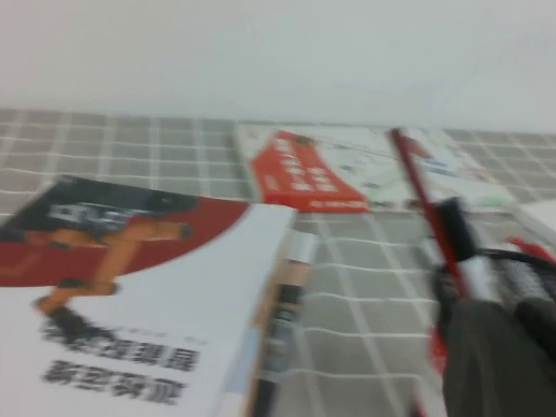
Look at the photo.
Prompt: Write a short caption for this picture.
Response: Cluttered tabletop with printed covers

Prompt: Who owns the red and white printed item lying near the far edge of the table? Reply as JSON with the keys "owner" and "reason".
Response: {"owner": null, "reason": "I can't tell from the photo who owns it."}

Prompt: The point at (265, 6) is how far from the camera, in mm? No need to be exact.
Response: 728

Prompt: Of the two, the point at (116, 123) and the holder @ (535, 279), which one is farther back?
Response: point at (116, 123)

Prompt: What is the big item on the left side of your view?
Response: It looks like a book or magazine with a white, red and black cover.

Prompt: Which one is closer to the lens, the point at (273, 310) or the point at (340, 172), in this image?
Response: point at (273, 310)

Prompt: Please tell me the depth of the point at (408, 345) as seen from the camera. [mm] No need to be exact.
Response: 435

